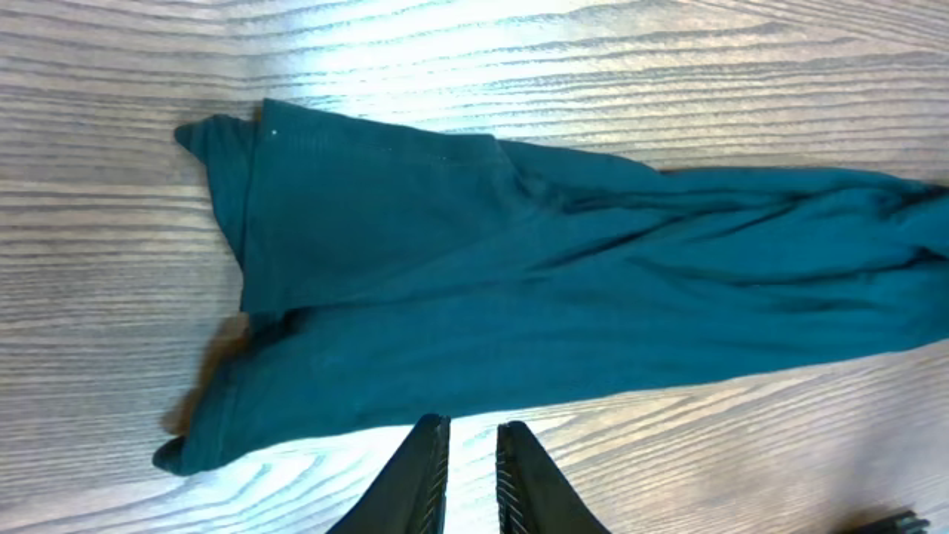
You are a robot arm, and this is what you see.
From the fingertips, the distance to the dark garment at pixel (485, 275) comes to 0.190 m.
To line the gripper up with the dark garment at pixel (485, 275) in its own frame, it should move 0.006 m to the right and 0.056 m down.
